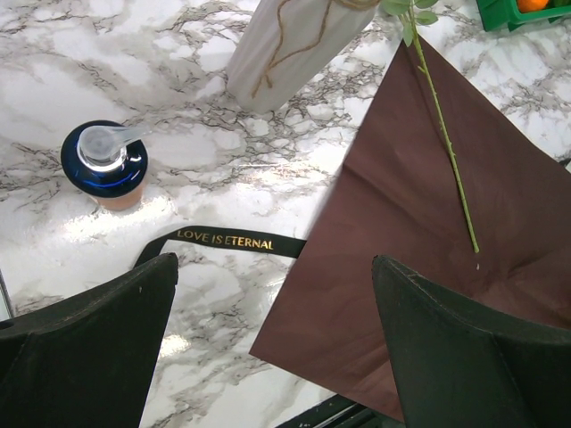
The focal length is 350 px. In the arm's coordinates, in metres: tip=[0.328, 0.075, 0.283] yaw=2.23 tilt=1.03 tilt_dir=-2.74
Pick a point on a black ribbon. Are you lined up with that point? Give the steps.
Black ribbon: at (241, 240)
Spot straight below the gripper: (191, 258)
Gap right in the image ≈ 0.057 m
Gap up in the image ≈ 0.021 m
Image right, in the arm's axes = (cos(yaw), sin(yaw)) = (cos(2.23), sin(2.23)) = (-0.612, 0.790)
Image up, in the arm's axes = (-sin(yaw), cos(yaw)) = (-0.790, -0.612)
Move = gap right * image right + gap up * image up = 0.057 * (-0.612, 0.790) + 0.021 * (-0.790, -0.612) = (-0.051, 0.032) m
New position = tip + move = (0.328, 0.075) + (-0.051, 0.032) = (0.277, 0.107) m
Distance to move = sqrt((-0.051)^2 + 0.032^2) = 0.060 m
Lined up (within 0.02 m)? 0.060 >= 0.02, so no
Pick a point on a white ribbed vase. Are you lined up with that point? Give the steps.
White ribbed vase: at (302, 15)
Spot straight below the gripper: (191, 258)
Gap right in the image ≈ 0.049 m
Gap up in the image ≈ 0.177 m
Image right, in the arm's axes = (cos(yaw), sin(yaw)) = (cos(2.23), sin(2.23)) = (-0.612, 0.790)
Image up, in the arm's axes = (-sin(yaw), cos(yaw)) = (-0.790, -0.612)
Move = gap right * image right + gap up * image up = 0.049 * (-0.612, 0.790) + 0.177 * (-0.790, -0.612) = (-0.170, -0.070) m
New position = tip + move = (0.328, 0.075) + (-0.170, -0.070) = (0.158, 0.005) m
Distance to move = sqrt((-0.170)^2 + (-0.070)^2) = 0.184 m
Lined up (within 0.02 m)? 0.184 >= 0.02, so no
